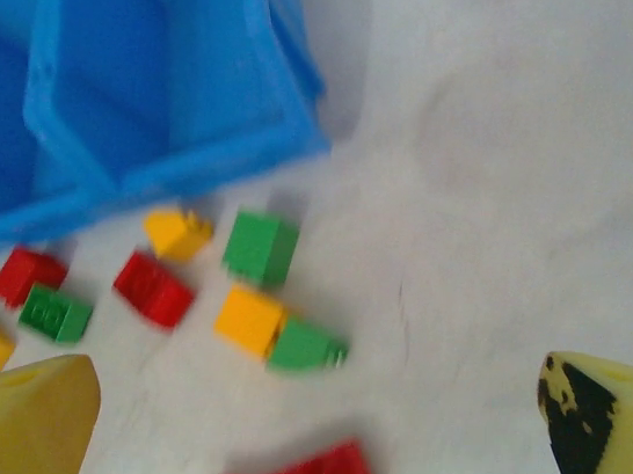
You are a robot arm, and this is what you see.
1. Swinging the camera left or right: which one points it more at the green brick seen at x=51, y=313?
left
2. Is the x-value of the red lego seen at x=144, y=282 larger than that of the green lego seen at x=262, y=243 in the image?
no
3. The arm must reach the red lego seen at x=144, y=282, starting from the green lego seen at x=262, y=243; which direction across the image is that, left or right?
left
